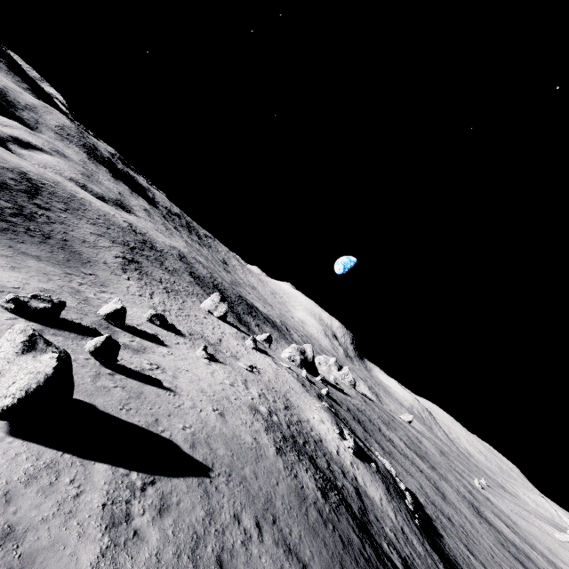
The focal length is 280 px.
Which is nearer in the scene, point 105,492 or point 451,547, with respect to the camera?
point 105,492

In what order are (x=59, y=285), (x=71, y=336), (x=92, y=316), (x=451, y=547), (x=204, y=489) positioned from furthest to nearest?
1. (x=451, y=547)
2. (x=59, y=285)
3. (x=92, y=316)
4. (x=71, y=336)
5. (x=204, y=489)

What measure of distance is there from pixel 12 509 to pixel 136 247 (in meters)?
68.2

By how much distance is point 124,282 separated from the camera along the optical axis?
45531 mm

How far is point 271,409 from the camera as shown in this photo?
87.2 ft

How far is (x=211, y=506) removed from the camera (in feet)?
33.8

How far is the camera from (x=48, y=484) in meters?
7.46

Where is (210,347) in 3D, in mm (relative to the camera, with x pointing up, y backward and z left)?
(-8489, -38531, 10054)

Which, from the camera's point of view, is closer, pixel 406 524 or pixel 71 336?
pixel 71 336

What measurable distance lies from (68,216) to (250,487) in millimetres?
57427

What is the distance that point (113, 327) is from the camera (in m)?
24.8

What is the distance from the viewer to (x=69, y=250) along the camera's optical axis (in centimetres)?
4056

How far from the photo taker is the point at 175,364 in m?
23.9

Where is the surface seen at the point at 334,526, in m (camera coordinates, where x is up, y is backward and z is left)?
(-12.79, -15.02, -2.65)

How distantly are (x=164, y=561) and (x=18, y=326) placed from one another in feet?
26.7

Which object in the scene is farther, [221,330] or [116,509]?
[221,330]

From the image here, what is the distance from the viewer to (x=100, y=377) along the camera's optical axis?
46.4 feet

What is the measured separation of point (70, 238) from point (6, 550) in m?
48.7

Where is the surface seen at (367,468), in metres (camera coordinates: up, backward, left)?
(-19.79, -30.52, -8.92)

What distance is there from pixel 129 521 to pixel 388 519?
2365 centimetres

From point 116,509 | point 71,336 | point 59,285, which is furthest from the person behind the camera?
point 59,285

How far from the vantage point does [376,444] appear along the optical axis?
54.0 meters

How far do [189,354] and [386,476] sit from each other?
27.3 metres
